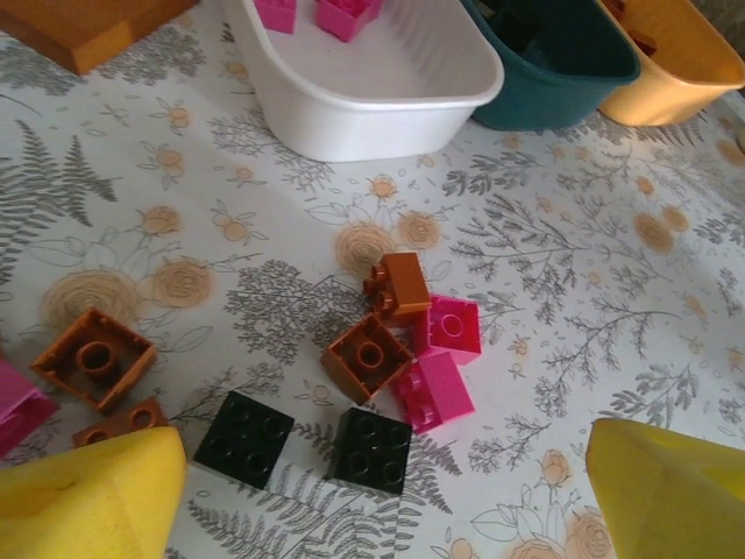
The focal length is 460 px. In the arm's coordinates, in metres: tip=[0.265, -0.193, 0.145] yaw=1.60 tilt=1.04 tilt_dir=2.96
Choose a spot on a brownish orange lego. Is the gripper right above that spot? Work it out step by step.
Brownish orange lego: pixel (99, 358)
Where the gripper would land: (289, 507)
Offset right in the picture ≈ -0.088 m
Offset up in the picture ≈ 0.053 m
Picture right, in the arm's axes = (cos(yaw), sin(yaw)) = (cos(1.60), sin(1.60)) = (-0.029, 1.000)
Picture up, in the arm's axes = (-sin(yaw), cos(yaw)) = (-1.000, -0.029)
Move = offset right * picture right + offset up * picture up = -0.088 * (-0.029, 1.000) + 0.053 * (-1.000, -0.029) = (-0.050, -0.090) m
Goal = tip + move = (0.265, -0.193) + (-0.050, -0.090) = (0.215, -0.283) m
Length of the move = sqrt((-0.050)^2 + (-0.090)^2) = 0.103 m
Lined up (within 0.02 m)? 0.103 >= 0.02, so no
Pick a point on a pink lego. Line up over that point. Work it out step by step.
Pink lego: pixel (431, 393)
Where the gripper would land: (289, 507)
Offset right in the picture ≈ 0.056 m
Offset up in the picture ≈ 0.046 m
Picture right, in the arm's axes = (cos(yaw), sin(yaw)) = (cos(1.60), sin(1.60)) = (-0.029, 1.000)
Picture up, in the arm's axes = (-sin(yaw), cos(yaw)) = (-1.000, -0.029)
Move = offset right * picture right + offset up * picture up = 0.056 * (-0.029, 1.000) + 0.046 * (-1.000, -0.029) = (-0.048, 0.055) m
Goal = tip + move = (0.265, -0.193) + (-0.048, 0.055) = (0.217, -0.138) m
Length of the move = sqrt((-0.048)^2 + 0.055^2) = 0.073 m
Lined up before the move (within 0.02 m)? 0.073 >= 0.02, so no
